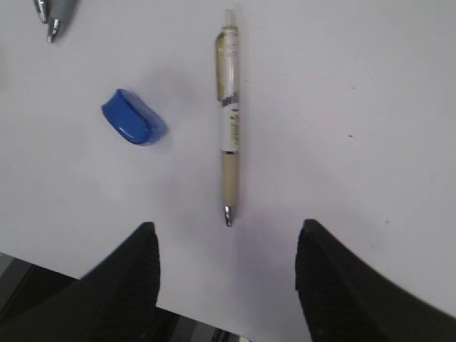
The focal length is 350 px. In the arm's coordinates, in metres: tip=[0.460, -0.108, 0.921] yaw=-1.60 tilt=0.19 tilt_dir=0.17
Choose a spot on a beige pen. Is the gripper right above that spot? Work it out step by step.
Beige pen: at (228, 135)
Where the gripper would land: (230, 151)
Error right in the image ≈ -0.001 m
Error up in the image ≈ 0.011 m
Image right, in the arm's axes = (cos(yaw), sin(yaw)) = (cos(-1.60), sin(-1.60)) = (-0.029, -1.000)
Image up, in the arm's axes = (-sin(yaw), cos(yaw)) = (1.000, -0.029)
Move = error right * image right + error up * image up = -0.001 * (-0.029, -1.000) + 0.011 * (1.000, -0.029) = (0.011, 0.001) m
New position = tip + move = (0.460, -0.108) + (0.011, 0.001) = (0.471, -0.107) m
Distance to move = sqrt(0.011^2 + 0.001^2) = 0.011 m
Lined up (within 0.02 m)? 0.011 < 0.02, so yes
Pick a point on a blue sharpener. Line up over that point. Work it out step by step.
Blue sharpener: at (133, 117)
Where the gripper would land: (230, 151)
Error right in the image ≈ -0.059 m
Error up in the image ≈ 0.026 m
Image right, in the arm's axes = (cos(yaw), sin(yaw)) = (cos(-1.60), sin(-1.60)) = (-0.029, -1.000)
Image up, in the arm's axes = (-sin(yaw), cos(yaw)) = (1.000, -0.029)
Move = error right * image right + error up * image up = -0.059 * (-0.029, -1.000) + 0.026 * (1.000, -0.029) = (0.028, 0.058) m
New position = tip + move = (0.460, -0.108) + (0.028, 0.058) = (0.488, -0.050) m
Distance to move = sqrt(0.028^2 + 0.058^2) = 0.064 m
Lined up already (within 0.02 m)? 0.064 >= 0.02, so no
